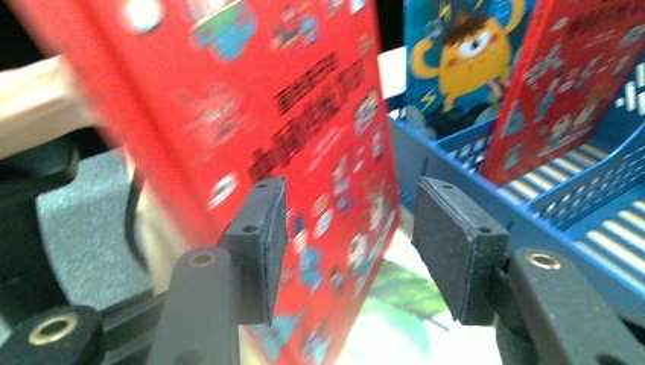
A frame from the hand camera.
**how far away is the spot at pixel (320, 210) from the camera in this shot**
17.9 centimetres

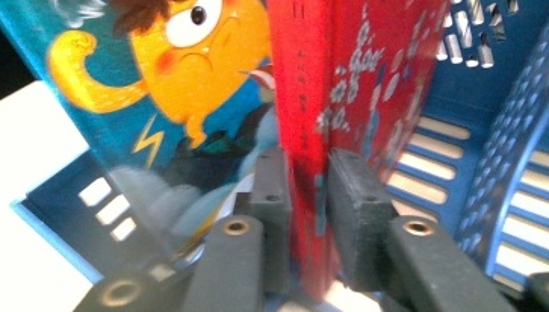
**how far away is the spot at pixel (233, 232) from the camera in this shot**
6.7 centimetres

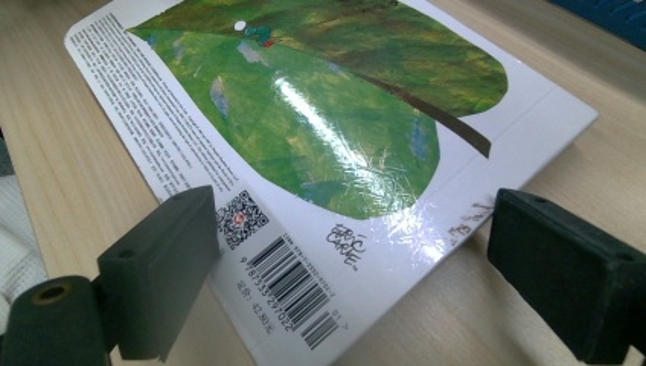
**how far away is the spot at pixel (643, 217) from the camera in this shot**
10.7 centimetres

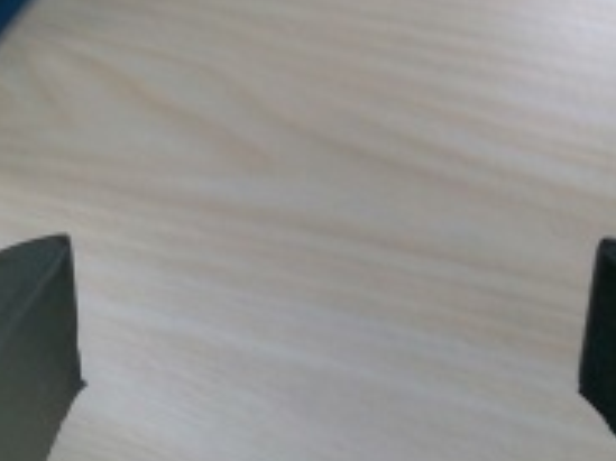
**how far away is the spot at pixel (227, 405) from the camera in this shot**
15.2 centimetres

